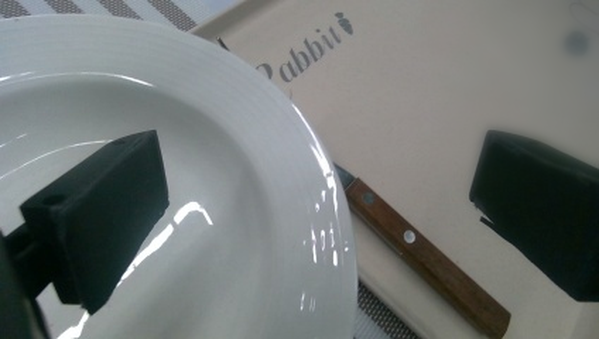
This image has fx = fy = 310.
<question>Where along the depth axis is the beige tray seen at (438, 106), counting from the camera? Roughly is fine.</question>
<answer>19 cm.</answer>
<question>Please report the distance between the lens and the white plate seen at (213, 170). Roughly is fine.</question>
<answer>15 cm.</answer>
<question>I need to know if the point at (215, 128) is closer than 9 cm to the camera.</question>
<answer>Nope.</answer>
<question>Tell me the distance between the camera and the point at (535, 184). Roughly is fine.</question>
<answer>7 cm.</answer>
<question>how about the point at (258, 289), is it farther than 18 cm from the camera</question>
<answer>Nope.</answer>
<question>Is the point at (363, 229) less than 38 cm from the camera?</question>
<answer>Yep.</answer>
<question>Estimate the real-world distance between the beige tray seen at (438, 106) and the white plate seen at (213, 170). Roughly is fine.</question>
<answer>14 cm.</answer>
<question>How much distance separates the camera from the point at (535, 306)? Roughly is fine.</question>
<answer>16 cm.</answer>
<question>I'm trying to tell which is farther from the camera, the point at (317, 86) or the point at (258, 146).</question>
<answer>The point at (317, 86).</answer>
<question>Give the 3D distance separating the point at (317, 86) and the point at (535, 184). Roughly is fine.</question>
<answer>14 cm.</answer>
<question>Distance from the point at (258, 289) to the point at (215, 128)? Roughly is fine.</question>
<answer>7 cm.</answer>
